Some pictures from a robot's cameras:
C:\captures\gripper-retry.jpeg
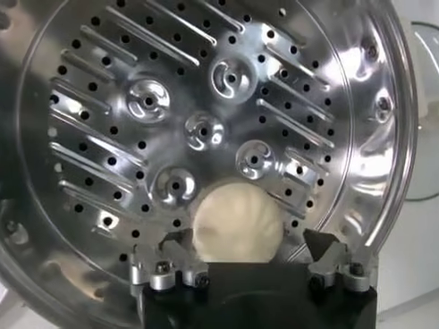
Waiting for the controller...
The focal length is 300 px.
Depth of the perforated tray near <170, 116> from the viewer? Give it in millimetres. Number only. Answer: 252
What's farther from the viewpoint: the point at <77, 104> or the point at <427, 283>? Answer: point at <427, 283>
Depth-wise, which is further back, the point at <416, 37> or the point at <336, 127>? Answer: point at <416, 37>
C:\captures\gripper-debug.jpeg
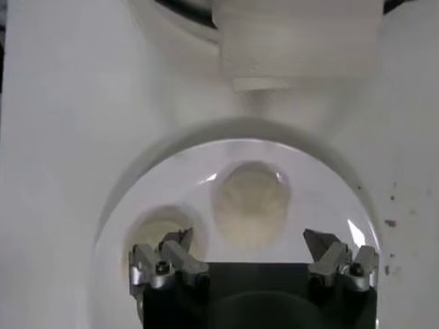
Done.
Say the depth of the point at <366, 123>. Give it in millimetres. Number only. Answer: 329
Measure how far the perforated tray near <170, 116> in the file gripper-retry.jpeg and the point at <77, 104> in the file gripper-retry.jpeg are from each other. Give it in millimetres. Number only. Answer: 73
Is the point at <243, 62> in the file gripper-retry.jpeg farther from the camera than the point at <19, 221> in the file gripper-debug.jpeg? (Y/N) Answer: N.
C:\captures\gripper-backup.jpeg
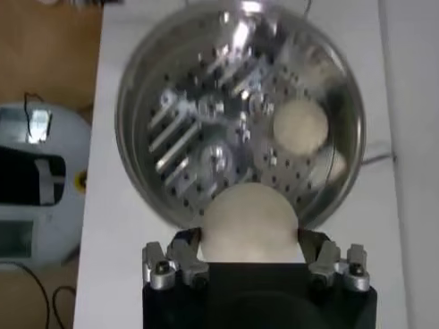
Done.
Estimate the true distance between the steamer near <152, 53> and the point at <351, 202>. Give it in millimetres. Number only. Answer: 430
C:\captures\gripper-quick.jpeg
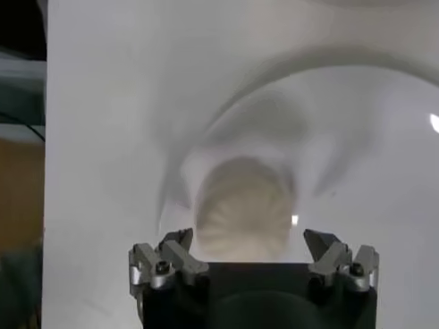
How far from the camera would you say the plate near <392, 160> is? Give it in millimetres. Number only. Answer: 244
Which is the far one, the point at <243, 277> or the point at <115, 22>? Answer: point at <115, 22>
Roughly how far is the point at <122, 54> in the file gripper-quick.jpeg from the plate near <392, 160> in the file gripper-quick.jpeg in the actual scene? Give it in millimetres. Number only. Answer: 249
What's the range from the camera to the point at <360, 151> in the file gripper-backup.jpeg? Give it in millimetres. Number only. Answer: 346
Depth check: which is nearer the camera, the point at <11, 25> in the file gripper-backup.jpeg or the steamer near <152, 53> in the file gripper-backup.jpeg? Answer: steamer near <152, 53> in the file gripper-backup.jpeg
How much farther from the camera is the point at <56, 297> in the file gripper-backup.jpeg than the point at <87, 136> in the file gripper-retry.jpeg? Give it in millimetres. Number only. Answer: 908
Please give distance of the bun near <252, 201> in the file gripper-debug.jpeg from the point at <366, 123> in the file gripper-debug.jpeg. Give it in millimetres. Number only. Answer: 159
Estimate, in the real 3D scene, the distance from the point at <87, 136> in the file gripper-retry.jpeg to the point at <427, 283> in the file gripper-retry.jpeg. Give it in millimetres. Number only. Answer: 573
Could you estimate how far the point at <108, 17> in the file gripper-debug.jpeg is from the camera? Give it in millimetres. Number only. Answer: 318
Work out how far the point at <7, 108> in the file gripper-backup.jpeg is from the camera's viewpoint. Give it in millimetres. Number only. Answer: 1057
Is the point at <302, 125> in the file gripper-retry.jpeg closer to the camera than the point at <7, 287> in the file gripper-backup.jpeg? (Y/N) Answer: Y.
